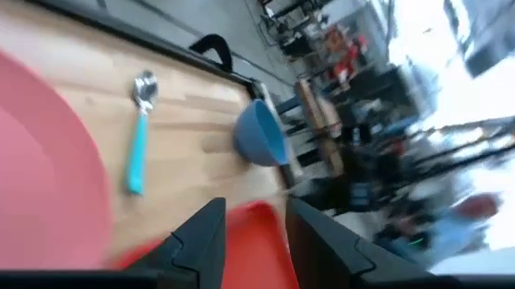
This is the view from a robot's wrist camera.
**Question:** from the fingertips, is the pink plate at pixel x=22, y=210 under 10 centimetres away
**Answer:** no

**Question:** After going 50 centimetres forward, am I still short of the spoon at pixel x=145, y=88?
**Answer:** no

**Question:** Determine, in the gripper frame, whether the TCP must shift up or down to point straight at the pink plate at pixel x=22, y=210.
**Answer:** down

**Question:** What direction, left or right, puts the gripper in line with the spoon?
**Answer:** left

